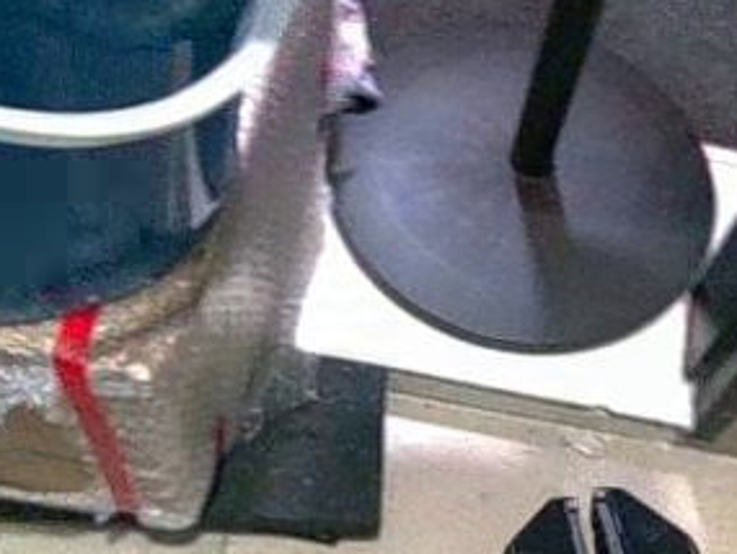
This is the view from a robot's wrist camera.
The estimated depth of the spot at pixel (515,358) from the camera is 33.4 in.
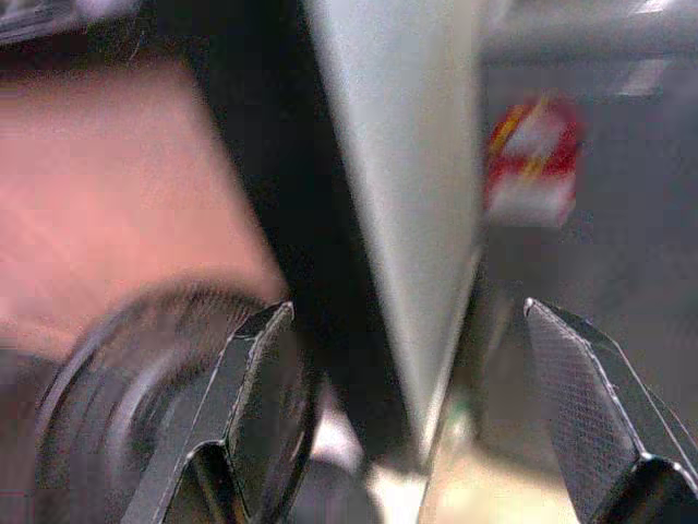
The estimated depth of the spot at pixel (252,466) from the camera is 3.1 in.
